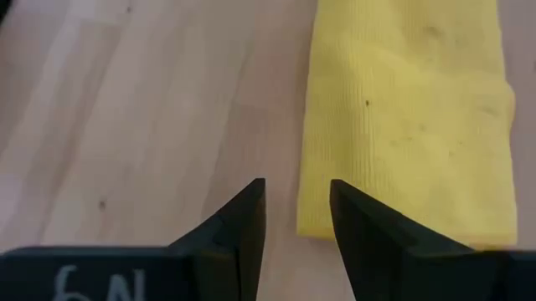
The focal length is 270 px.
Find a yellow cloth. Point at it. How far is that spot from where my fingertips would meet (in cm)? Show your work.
Where the fingertips would meet: pixel (295, 197), depth: about 10.9 cm
Yellow cloth: pixel (410, 105), depth: about 15.1 cm
Ahead = object depth - fingertip depth = 15.1 - 10.9 = 4.2 cm
Right of the fingertips: about 6.8 cm
Down from the fingertips: about -4.4 cm
Total distance = sqrt(ahead^2 + right^2 + down^2) = sqrt(4.2^2 + 6.8^2 + (-4.4)^2) = 9.1 cm
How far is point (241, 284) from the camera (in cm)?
7.6
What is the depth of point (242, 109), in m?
0.19
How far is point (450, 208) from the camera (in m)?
0.14
